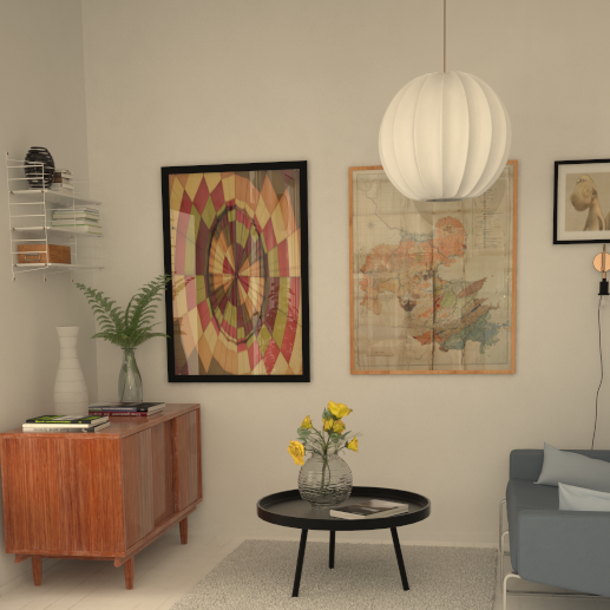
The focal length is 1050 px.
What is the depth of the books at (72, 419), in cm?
460.0
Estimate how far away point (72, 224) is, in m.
5.179
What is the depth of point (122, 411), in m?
5.190
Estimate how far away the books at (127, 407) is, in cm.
520.1
